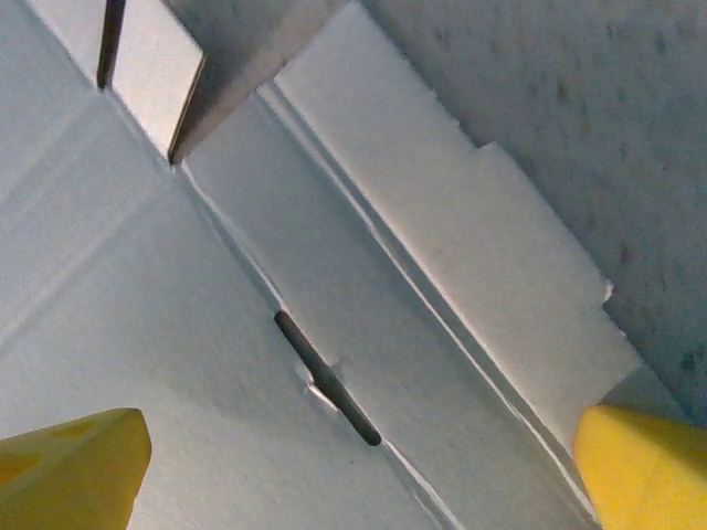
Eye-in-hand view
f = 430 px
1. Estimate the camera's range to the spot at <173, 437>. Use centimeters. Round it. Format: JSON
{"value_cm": 12}
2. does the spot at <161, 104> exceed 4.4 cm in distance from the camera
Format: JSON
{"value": true}
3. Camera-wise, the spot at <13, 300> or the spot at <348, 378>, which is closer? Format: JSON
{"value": "spot at <348, 378>"}
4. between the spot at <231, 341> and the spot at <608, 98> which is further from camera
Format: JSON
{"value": "spot at <231, 341>"}
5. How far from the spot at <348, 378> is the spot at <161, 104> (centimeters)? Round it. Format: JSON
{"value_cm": 8}
